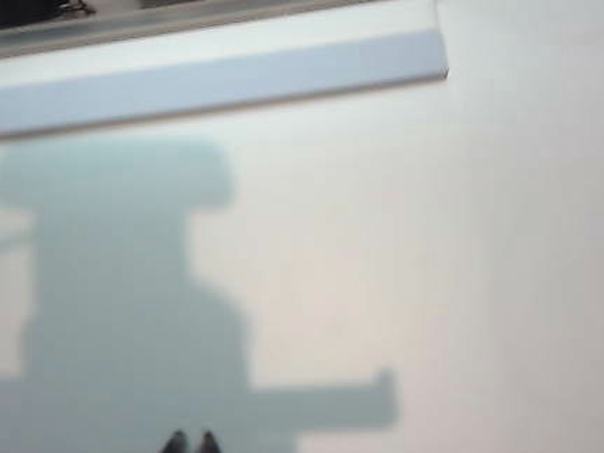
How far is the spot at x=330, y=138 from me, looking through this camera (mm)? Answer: 242 mm
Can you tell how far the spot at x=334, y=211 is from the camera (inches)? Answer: 9.5 in
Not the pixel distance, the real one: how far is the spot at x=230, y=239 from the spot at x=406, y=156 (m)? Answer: 0.073 m
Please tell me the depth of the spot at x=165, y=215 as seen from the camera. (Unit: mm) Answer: 235 mm
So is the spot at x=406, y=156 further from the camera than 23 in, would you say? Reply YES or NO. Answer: NO
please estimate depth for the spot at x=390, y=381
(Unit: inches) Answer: 9.4 in
